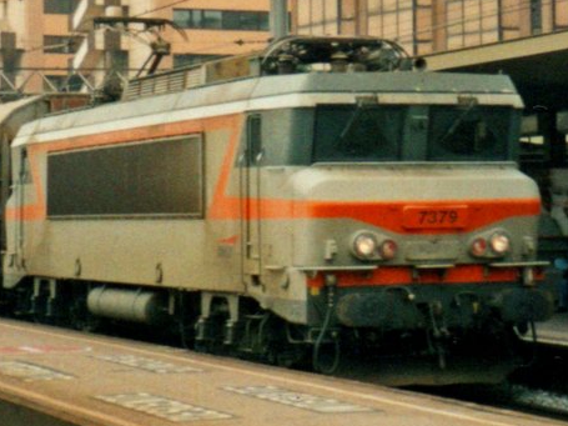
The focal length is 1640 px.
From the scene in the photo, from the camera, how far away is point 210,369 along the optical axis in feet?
54.9

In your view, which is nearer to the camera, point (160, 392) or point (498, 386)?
point (160, 392)

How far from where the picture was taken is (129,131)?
20033mm

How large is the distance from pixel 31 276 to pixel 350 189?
9568 mm

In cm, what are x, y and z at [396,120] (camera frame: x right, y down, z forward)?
(115, -95, 1694)

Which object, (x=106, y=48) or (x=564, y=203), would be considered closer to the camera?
(x=564, y=203)

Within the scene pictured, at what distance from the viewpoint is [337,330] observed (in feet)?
53.3

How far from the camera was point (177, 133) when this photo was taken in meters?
18.6

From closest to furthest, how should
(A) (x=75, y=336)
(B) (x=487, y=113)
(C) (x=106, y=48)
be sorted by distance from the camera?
1. (B) (x=487, y=113)
2. (A) (x=75, y=336)
3. (C) (x=106, y=48)

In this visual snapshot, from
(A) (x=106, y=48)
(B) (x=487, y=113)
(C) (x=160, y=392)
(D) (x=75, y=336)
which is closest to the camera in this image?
(C) (x=160, y=392)

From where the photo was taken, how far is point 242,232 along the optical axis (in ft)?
55.9

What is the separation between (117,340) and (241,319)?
321cm

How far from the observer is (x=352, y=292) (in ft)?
52.3

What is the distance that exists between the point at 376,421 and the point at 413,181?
14.5 feet

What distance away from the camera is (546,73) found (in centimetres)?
2392

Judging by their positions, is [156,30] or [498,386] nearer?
[498,386]

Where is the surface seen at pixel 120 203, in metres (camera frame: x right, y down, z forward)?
(-2.02, -0.12, 20.24)

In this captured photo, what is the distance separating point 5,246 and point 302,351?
959 cm

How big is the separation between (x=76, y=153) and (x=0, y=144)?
478 centimetres

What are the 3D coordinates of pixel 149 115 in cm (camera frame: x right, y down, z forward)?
(-161, -116, 1957)

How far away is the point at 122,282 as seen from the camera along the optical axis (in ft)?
67.1

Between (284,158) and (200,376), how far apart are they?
2.31 m

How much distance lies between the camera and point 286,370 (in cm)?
1661
